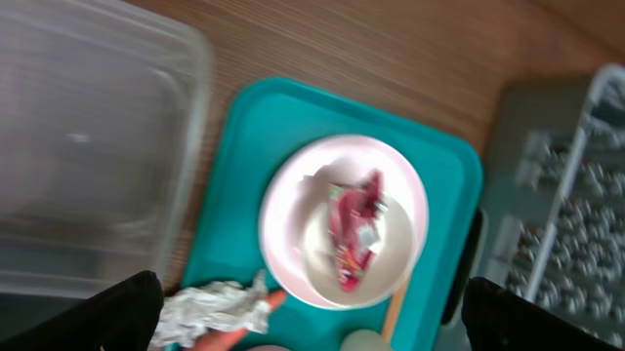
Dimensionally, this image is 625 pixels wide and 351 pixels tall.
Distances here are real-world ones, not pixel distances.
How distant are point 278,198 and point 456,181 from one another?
0.222m

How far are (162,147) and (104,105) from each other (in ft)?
0.193

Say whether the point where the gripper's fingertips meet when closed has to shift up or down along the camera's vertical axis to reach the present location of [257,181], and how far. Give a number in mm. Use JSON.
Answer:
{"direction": "up", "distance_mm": 28}

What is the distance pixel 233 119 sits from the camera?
302 millimetres

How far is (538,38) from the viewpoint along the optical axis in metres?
0.404

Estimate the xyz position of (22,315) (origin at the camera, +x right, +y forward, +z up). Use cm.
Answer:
(-25.8, 28.0, -12.4)

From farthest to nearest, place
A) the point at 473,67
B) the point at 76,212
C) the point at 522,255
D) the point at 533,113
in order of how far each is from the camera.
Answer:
the point at 473,67, the point at 533,113, the point at 522,255, the point at 76,212

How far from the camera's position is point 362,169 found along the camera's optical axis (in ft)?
1.118

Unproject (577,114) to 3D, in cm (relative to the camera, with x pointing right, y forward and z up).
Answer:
(26.1, 31.0, 6.1)

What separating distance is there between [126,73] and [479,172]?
389 mm

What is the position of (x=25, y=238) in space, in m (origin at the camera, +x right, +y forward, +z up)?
(-0.250, 0.273, -0.054)

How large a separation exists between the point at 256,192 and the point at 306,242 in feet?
0.238

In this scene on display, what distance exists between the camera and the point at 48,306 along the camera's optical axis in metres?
0.284

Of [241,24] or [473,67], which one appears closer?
[241,24]

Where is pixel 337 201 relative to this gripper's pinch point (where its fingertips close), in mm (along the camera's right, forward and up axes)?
(22, 180, 12)

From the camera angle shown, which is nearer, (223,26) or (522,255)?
(223,26)

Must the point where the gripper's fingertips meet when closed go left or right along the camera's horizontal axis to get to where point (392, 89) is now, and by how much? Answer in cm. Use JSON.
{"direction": "right", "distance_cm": 8.9}

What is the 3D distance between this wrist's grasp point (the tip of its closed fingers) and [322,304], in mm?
259

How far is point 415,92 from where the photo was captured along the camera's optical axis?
364 mm

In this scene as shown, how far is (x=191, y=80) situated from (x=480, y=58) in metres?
0.334

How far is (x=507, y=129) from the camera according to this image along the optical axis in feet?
1.237

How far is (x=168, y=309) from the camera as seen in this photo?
0.294m

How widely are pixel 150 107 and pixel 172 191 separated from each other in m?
0.080

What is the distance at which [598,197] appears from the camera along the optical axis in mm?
443

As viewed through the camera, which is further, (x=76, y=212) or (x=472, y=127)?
(x=472, y=127)

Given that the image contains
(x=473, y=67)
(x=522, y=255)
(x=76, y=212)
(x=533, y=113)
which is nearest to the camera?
(x=76, y=212)

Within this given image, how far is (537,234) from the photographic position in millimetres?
317
